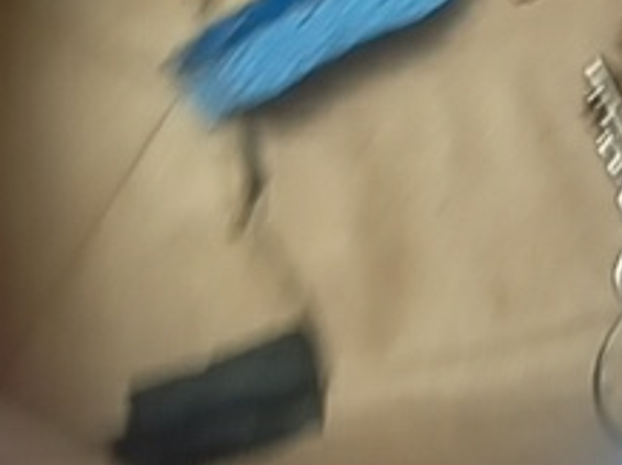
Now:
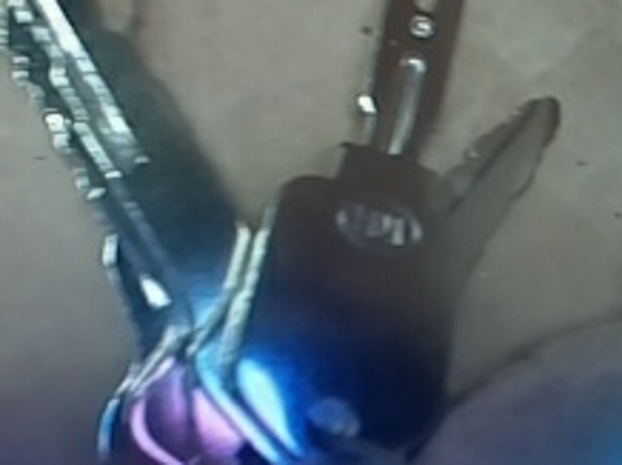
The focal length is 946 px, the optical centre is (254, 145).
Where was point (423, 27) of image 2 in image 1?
out of view
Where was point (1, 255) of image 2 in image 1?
[574, 192]
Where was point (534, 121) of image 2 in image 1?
out of view
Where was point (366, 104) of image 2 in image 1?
out of view
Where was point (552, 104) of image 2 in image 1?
out of view
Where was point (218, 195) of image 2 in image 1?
out of view
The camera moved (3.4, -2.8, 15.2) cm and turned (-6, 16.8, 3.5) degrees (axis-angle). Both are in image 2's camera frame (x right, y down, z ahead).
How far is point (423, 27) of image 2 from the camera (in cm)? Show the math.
Match in image 1: out of view, so can't triangulate
Estimated depth ≈ 10.3 cm
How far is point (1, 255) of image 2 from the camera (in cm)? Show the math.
Match in image 1: (574, 192)
Lens distortion: small
With the camera's turn undone = (574, 192) rotated by (6, -16.8, -3.5) degrees = (284, 82)
Shift in x = 284 − 1 = 283 px
Pixels from centre = 284 − 254 = 30 px
Depth = (focal length × move right − pixels from centre × move ahead) ÷ shift = (946 × 3.4 − 30 × 15.2) ÷ 283 = (3216.4 − 456) ÷ 283 = 2760.4 ÷ 283 = 9.8 cm
